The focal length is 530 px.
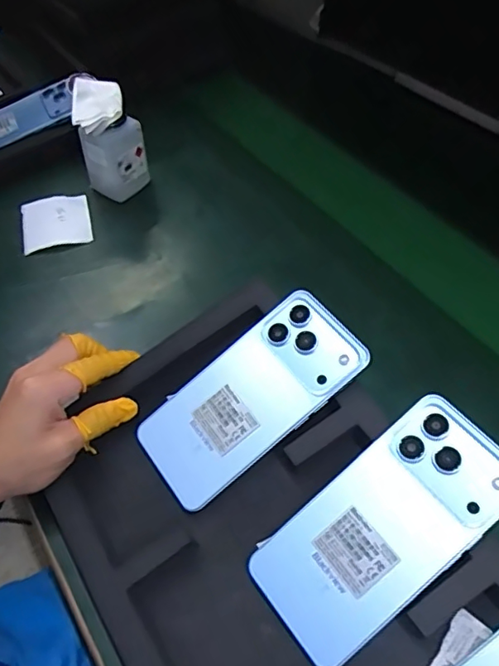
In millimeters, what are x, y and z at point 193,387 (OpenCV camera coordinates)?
(-42, 40, 389)

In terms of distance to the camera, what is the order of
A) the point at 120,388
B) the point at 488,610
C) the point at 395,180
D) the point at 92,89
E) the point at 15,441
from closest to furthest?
the point at 488,610 < the point at 15,441 < the point at 120,388 < the point at 92,89 < the point at 395,180

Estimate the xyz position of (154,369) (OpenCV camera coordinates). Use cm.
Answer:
(-7.2, 2.8, 39.4)

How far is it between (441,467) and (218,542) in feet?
0.48

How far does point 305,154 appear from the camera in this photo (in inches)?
27.39

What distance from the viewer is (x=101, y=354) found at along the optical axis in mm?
385

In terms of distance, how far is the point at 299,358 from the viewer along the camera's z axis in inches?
14.84

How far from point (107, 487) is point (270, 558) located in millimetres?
121

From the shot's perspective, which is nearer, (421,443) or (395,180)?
(421,443)

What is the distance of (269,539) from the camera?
34.3cm

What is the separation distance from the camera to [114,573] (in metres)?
0.33

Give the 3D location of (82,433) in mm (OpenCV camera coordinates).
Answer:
(-117, 70, 364)

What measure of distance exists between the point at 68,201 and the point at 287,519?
42.2cm

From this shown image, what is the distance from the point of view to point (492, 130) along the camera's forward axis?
25.06 inches

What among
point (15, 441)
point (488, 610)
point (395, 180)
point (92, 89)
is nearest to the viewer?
point (488, 610)

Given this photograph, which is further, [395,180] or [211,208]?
[395,180]

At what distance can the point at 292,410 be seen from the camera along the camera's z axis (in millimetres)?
366

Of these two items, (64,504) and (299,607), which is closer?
(299,607)

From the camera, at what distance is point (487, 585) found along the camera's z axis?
310 mm

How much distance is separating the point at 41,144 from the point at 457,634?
1.967ft

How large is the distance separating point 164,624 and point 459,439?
216mm

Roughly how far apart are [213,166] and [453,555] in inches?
18.55

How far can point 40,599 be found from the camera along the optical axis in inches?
19.89
